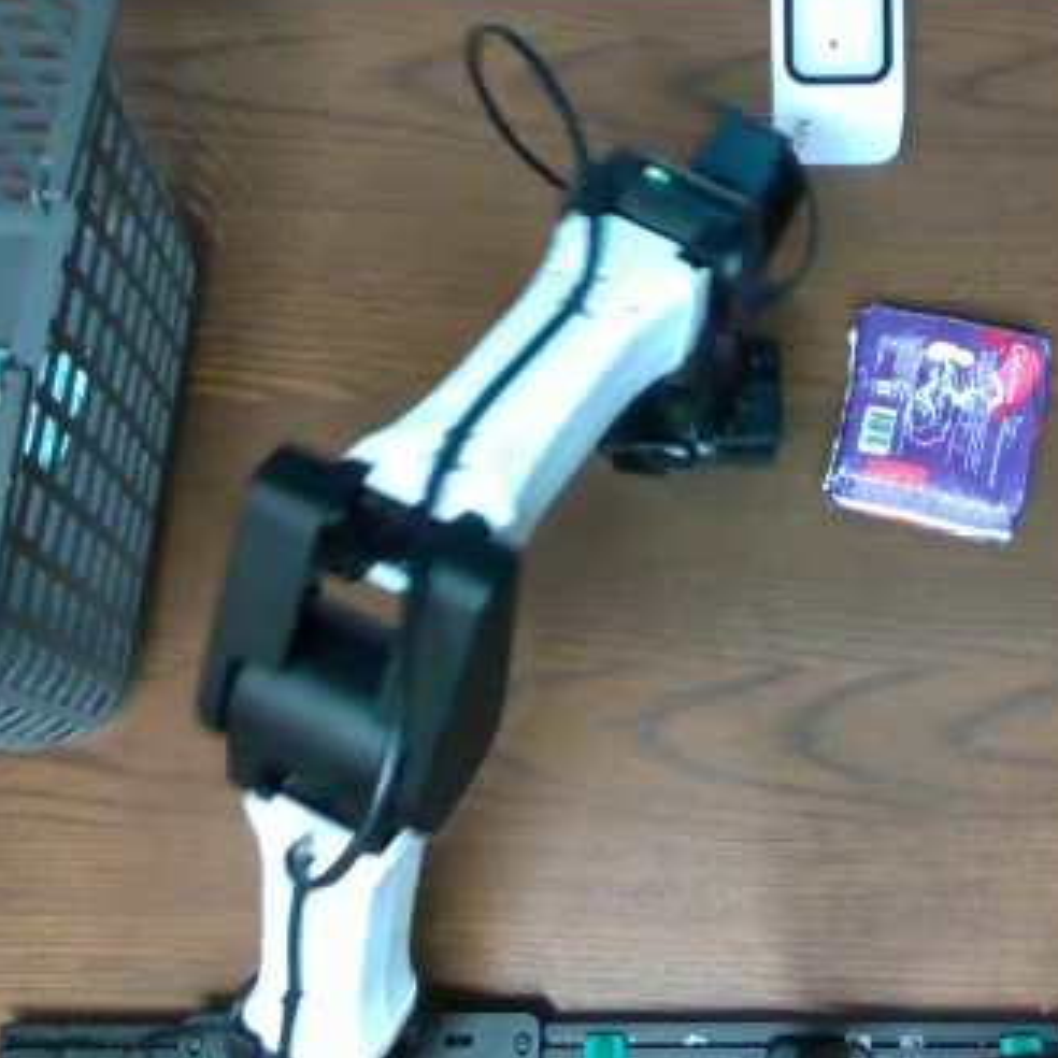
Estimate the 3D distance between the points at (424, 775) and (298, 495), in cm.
10.2
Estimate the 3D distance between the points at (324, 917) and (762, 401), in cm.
34.8
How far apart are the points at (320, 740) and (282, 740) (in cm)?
1.5
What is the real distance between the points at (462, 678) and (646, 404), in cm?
29.8
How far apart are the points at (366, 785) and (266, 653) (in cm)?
5.6
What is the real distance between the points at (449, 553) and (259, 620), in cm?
7.3
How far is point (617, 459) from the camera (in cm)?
80.9
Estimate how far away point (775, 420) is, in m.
0.782
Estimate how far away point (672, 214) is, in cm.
61.5
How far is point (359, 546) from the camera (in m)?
0.516
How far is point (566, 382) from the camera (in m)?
0.544
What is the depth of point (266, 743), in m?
0.510
